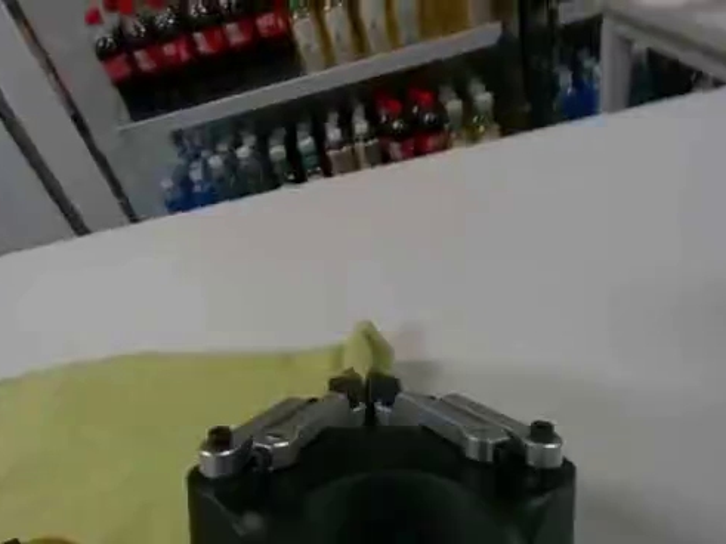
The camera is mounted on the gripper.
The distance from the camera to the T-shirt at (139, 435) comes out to 257 mm.
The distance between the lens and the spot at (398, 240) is 345 mm.
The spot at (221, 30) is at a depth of 1042 mm.
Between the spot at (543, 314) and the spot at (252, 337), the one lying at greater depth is the spot at (252, 337).
